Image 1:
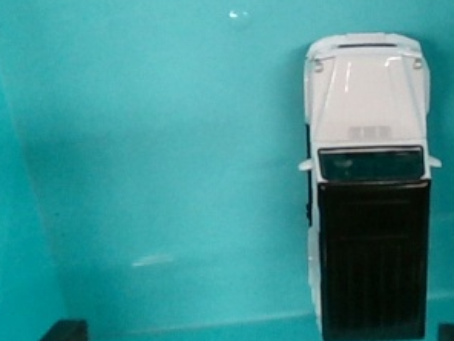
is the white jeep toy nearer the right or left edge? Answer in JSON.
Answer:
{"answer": "right"}
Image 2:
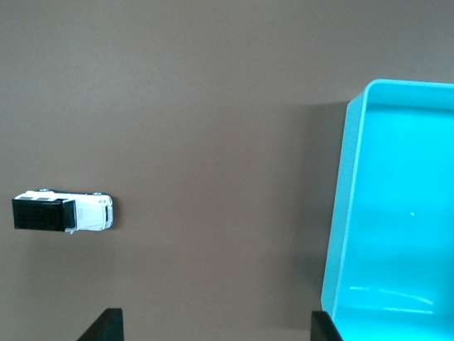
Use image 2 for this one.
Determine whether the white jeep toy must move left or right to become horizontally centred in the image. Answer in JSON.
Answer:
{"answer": "right"}
